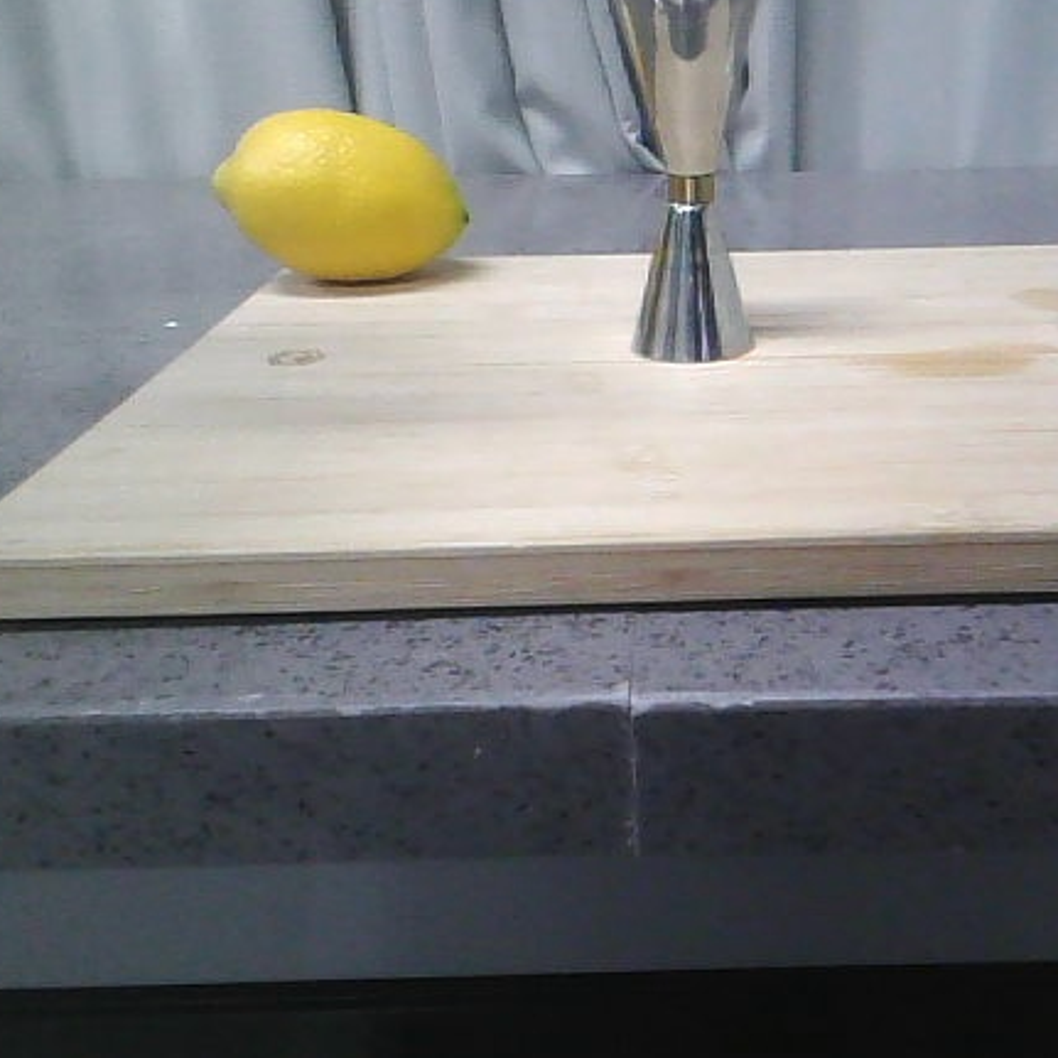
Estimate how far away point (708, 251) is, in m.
0.382
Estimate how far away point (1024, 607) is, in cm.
27.3
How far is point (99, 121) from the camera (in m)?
0.821
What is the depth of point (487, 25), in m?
0.779
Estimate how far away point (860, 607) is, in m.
0.272
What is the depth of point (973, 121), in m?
0.822
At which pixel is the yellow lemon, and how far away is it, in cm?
(337, 195), 43.7 cm
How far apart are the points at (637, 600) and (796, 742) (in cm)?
5.1
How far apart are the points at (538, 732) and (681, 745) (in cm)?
2.9
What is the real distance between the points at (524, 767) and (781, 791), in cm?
5.3
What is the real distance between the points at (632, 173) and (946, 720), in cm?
64.1
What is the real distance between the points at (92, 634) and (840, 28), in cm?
69.4
